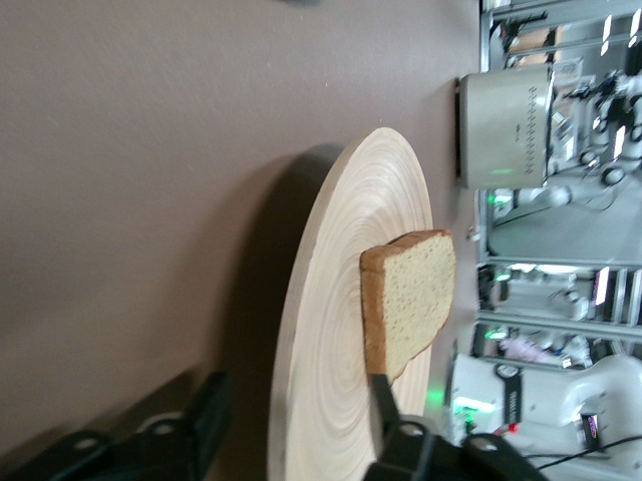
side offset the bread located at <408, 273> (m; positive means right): +0.075
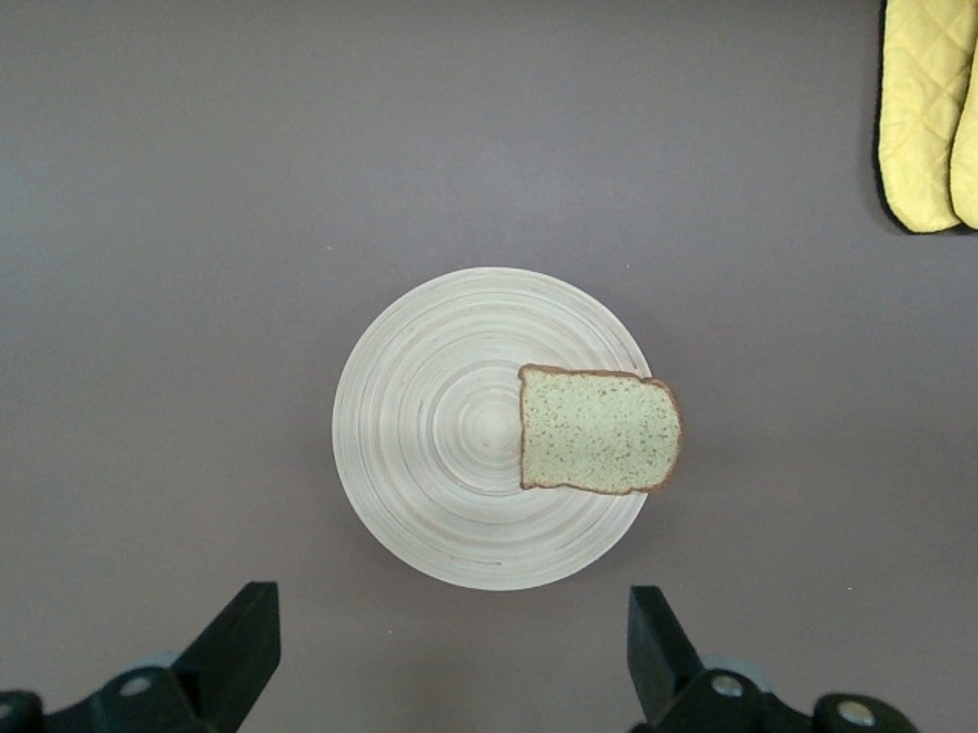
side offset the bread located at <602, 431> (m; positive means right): +0.105
